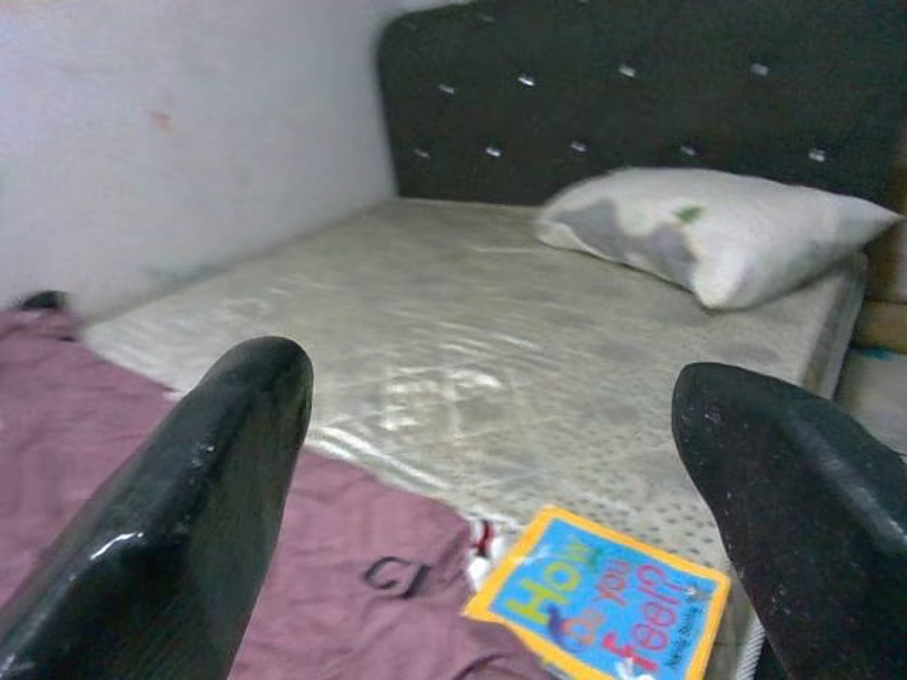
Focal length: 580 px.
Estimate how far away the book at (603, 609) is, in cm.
45.2
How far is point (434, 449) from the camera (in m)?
0.716
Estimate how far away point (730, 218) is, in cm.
97.1
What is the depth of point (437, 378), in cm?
86.7
